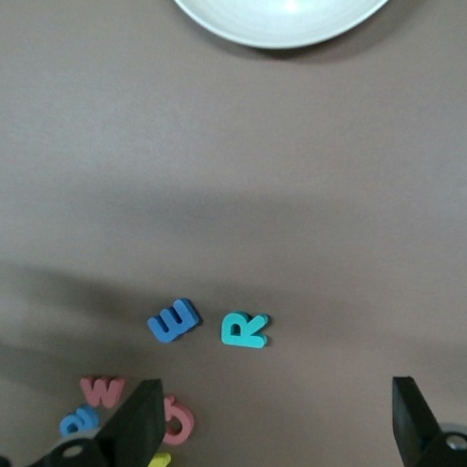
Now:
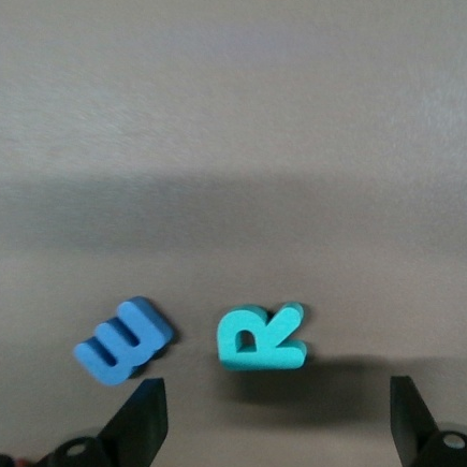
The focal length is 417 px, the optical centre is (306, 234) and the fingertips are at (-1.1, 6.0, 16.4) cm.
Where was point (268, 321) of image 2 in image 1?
[248, 321]
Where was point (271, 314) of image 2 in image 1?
[251, 317]
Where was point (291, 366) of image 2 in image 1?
[256, 346]
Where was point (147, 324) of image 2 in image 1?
[186, 312]
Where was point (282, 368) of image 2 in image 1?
[252, 347]
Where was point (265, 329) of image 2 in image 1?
[246, 325]
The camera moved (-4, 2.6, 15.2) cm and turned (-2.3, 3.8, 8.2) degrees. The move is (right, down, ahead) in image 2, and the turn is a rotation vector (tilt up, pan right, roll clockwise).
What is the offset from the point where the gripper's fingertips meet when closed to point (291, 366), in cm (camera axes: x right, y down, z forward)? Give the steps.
Same point in image 1: (256, 346)
Lens distortion: small
Corrected for the turn = (256, 346) rotated by (2.3, -3.8, -8.2) degrees = (244, 337)
Shift in x = 244 - 291 = -47 px
Pixels from centre = 244 - 306 = -62 px
Depth = (focal length * move right - pixels from centre * move ahead) / shift = (417 * (-4) - (-62) * 15.2) / (-47) = (-1668 - (-942.4)) / (-47) = -725.6 / (-47) = 15.4 cm
Right of the camera = (x - centre x) * depth / focal length = (291 - 306) * 15.4 / 417 = -0.6 cm
Down from the camera = (y - centre y) * depth / focal length = (366 - 234) * 15.4 / 417 = 4.9 cm
Offset = (right, down, depth) - fingertips = (-0.6, 4.9, 15.4) - (-1.1, 6.0, 16.4) = (0.5, -1.1, -1.0) cm
Would closing now pinch that exact spot? maybe
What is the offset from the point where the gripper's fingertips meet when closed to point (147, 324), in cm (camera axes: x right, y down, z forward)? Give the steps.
Same point in image 1: (186, 312)
Lens distortion: small, but the point shifts too little to triangulate reliably
Depth by eye: about 16.7 cm
Right of the camera = (x - centre x) * depth / focal length = (147 - 306) * 16.7 / 417 = -6.4 cm
Down from the camera = (y - centre y) * depth / focal length = (324 - 234) * 16.7 / 417 = 3.6 cm
Offset = (right, down, depth) - fingertips = (-6.4, 3.6, 16.7) - (-1.1, 6.0, 16.4) = (-5.3, -2.4, 0.3) cm
Would closing now pinch that exact spot? no
